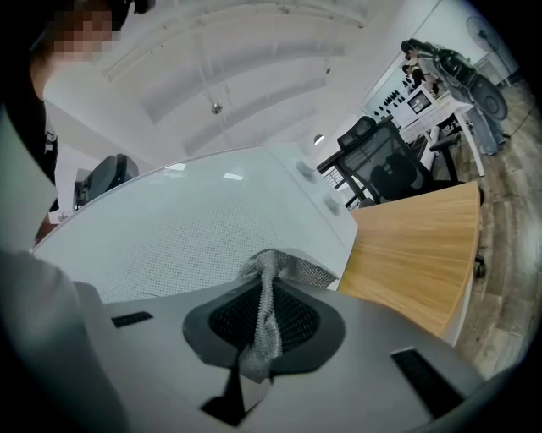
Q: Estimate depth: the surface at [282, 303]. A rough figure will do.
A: 9 centimeters
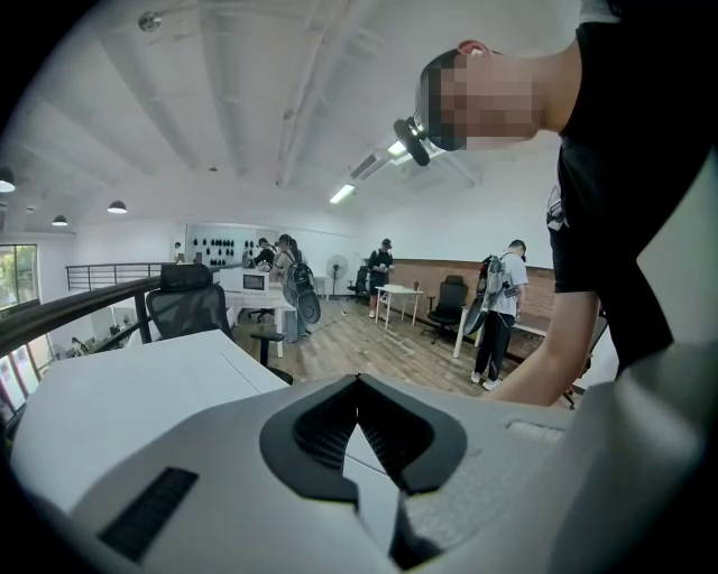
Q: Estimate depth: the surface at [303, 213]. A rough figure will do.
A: 469 centimeters
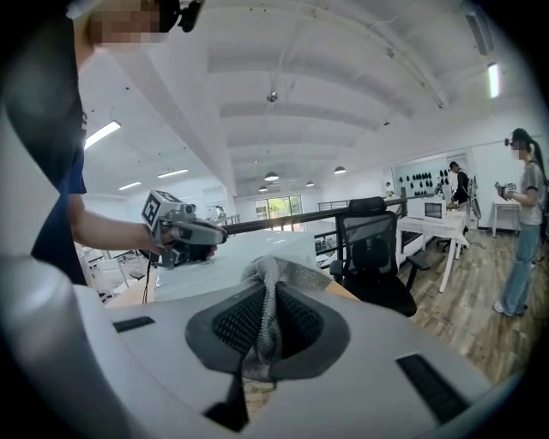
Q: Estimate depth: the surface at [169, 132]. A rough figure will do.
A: 264 centimeters
